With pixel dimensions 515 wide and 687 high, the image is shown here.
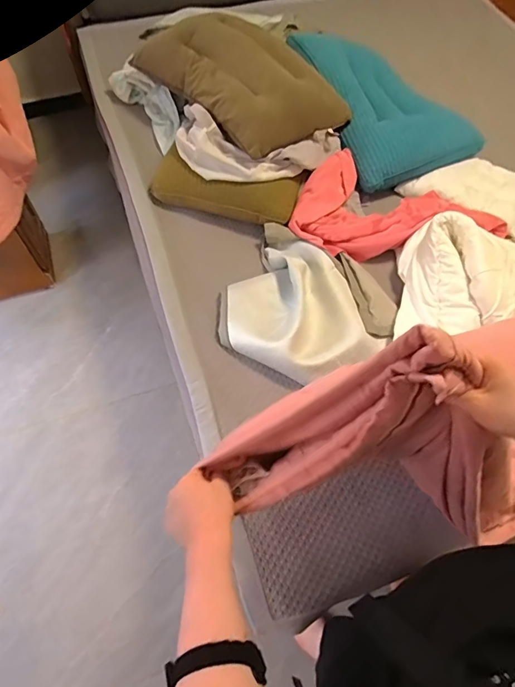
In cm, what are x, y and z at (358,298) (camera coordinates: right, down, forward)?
(26.6, -12.0, 114.2)

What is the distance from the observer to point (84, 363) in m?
1.53

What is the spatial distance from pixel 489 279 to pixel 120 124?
4.096 feet

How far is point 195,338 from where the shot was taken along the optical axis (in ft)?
3.49

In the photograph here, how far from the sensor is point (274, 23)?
159.4cm

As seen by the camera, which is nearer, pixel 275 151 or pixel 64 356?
pixel 275 151

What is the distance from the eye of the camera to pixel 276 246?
1225mm

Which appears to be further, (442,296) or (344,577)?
(442,296)

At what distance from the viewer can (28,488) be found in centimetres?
136.9

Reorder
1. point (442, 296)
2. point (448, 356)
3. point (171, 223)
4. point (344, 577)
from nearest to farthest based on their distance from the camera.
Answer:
1. point (448, 356)
2. point (344, 577)
3. point (442, 296)
4. point (171, 223)

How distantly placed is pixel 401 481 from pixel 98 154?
207.4 cm

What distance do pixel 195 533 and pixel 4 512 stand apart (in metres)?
1.14

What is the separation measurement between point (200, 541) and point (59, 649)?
1038mm

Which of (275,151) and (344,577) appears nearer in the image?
(344,577)

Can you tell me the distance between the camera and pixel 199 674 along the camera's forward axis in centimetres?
37.4

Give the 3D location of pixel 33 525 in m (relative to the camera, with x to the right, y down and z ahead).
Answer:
(-0.686, 0.556, 1.324)

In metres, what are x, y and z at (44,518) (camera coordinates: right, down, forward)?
(-0.656, 0.540, 1.333)

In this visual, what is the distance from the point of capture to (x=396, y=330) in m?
1.08

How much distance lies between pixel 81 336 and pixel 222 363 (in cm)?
79.6

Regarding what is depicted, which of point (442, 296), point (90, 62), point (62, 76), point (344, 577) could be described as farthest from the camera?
point (62, 76)

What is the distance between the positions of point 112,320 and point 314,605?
1200 millimetres

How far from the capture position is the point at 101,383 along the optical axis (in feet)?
5.00

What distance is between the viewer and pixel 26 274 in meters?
1.62
